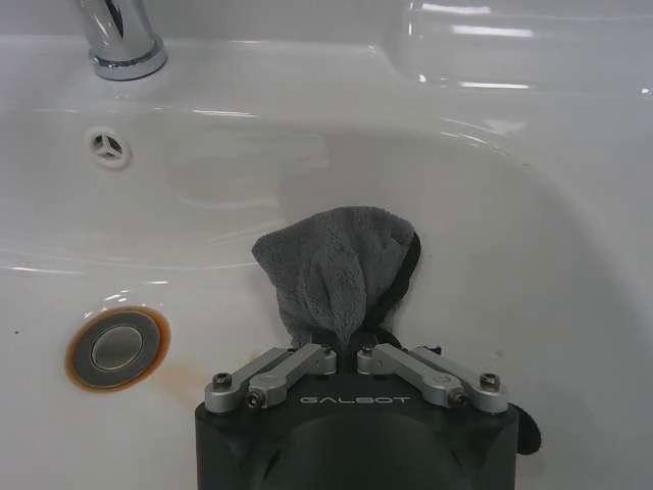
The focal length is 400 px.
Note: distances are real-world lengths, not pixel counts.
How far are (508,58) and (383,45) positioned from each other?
83 mm

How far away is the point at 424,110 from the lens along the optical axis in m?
0.24

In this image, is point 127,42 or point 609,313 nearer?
point 609,313

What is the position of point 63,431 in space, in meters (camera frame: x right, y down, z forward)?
(-0.156, 0.111, 0.238)

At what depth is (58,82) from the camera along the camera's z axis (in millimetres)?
259

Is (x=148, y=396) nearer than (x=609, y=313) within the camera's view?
No

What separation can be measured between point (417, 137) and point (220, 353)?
185mm

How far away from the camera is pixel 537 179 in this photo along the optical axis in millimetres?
193

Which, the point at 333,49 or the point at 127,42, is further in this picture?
the point at 333,49

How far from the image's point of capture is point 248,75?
0.862 ft

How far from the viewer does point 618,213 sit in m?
0.17

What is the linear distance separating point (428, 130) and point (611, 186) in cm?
9.6

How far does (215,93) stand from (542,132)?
193 mm

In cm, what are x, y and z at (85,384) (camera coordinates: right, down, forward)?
(-15.3, 8.9, 25.5)

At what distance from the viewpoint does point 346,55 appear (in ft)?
0.91

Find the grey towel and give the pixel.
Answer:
(332,271)

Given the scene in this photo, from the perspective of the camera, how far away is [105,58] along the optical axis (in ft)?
0.84

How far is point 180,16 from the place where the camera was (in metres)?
0.28
